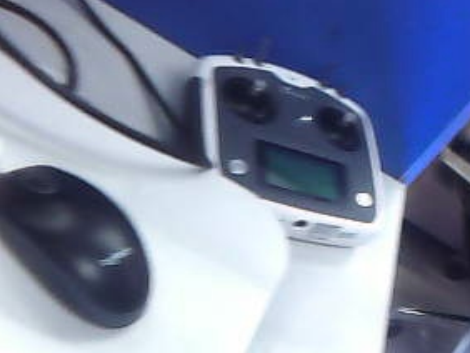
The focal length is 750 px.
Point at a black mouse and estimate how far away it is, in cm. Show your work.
Position in the image: (64, 228)
Edge pixels: (7, 172), (142, 308)
Apparent size = √((142 - 7)² + (308 - 172)²) = 192 px
True size ≈ 10.5 cm
Distance = focal length × true size / apparent size = 750 × 10.5 / 192 = 41.0 cm
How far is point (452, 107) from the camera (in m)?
0.679
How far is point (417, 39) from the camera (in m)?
0.637
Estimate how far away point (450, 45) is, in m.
0.638
